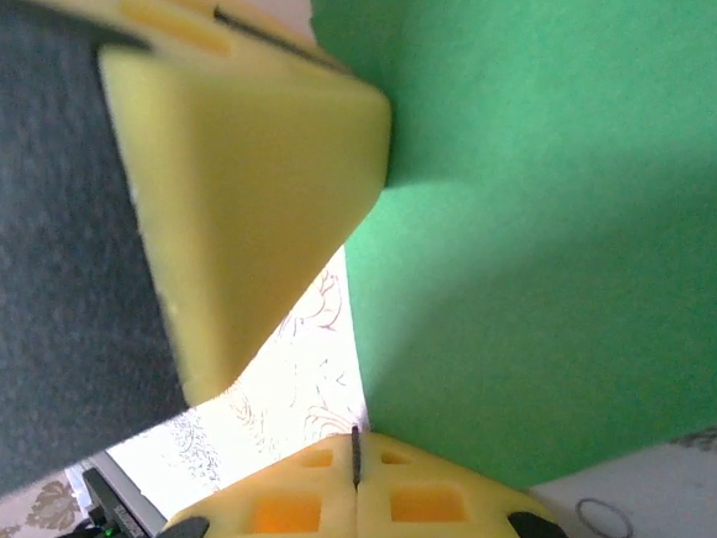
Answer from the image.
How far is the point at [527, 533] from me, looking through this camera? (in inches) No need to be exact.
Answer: 2in, roughly.
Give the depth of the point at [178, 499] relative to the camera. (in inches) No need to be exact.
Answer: The point at [178, 499] sits about 9in away.
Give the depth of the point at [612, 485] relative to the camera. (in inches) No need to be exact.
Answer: Depth: 2in.
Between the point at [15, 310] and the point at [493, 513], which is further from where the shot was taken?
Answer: The point at [493, 513] is more distant.
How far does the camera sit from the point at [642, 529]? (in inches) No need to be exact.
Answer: Maybe 2in.
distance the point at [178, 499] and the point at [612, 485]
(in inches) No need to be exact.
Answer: Roughly 8in in a straight line.
